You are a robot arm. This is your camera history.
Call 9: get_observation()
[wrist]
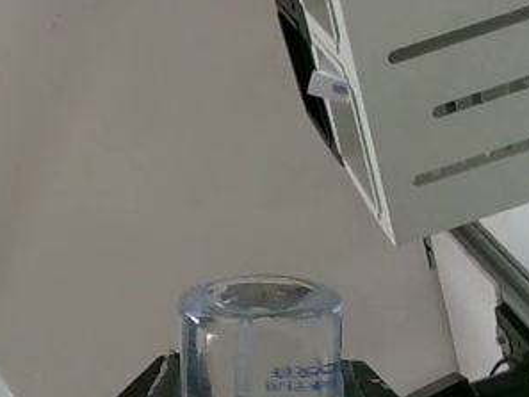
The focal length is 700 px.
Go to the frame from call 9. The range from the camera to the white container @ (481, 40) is 31.3 cm.
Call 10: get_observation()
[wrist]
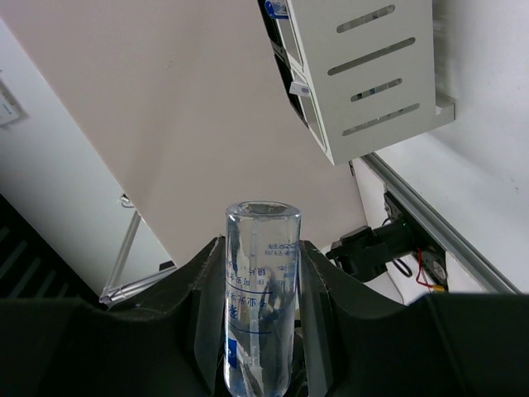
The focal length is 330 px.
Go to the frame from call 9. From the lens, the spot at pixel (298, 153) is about 78.1 cm away.
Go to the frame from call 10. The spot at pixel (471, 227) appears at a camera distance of 37.1 cm.
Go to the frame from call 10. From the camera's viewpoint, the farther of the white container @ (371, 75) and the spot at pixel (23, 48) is the spot at pixel (23, 48).
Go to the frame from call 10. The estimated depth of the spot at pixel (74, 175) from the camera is 181.5 cm.
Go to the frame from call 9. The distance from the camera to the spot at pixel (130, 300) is 80.9 cm.
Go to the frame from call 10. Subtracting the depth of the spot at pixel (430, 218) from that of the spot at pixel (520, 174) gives -21.9 cm.
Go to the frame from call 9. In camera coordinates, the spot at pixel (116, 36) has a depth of 70.3 cm.
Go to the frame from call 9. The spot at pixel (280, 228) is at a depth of 81.1 cm.
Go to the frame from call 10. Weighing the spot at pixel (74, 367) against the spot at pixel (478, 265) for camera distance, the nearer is the spot at pixel (74, 367).
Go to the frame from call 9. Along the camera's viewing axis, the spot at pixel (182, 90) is 73.3 cm out.
